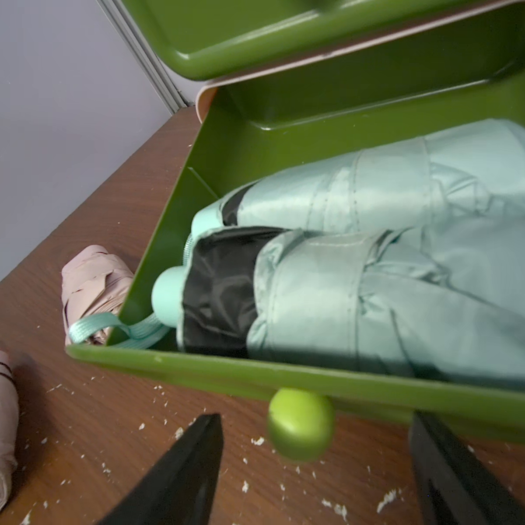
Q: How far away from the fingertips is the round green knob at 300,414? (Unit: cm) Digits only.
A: 0.5
